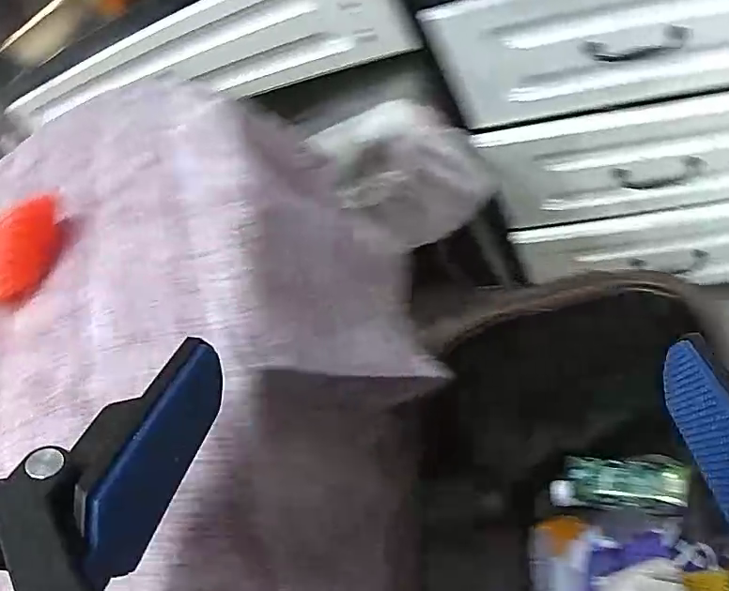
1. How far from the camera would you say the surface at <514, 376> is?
42 cm
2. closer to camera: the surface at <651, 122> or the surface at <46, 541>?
The surface at <46, 541>
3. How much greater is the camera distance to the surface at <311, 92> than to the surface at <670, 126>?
18 cm
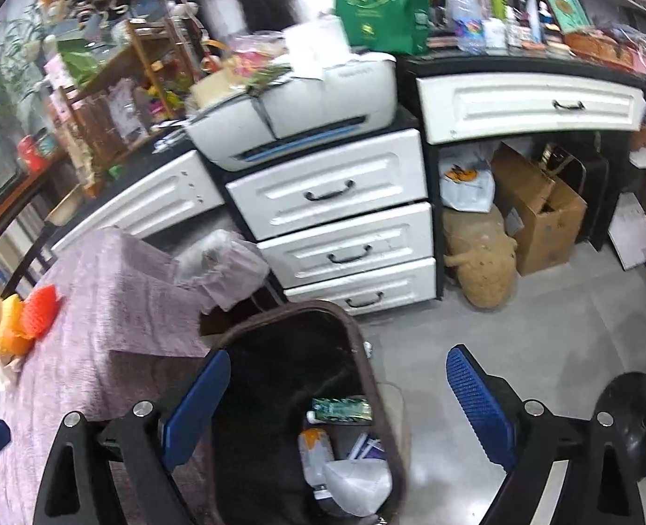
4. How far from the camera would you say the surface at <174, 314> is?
32 cm
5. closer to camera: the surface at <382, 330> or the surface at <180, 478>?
The surface at <180, 478>
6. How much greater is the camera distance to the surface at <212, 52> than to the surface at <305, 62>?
25 cm
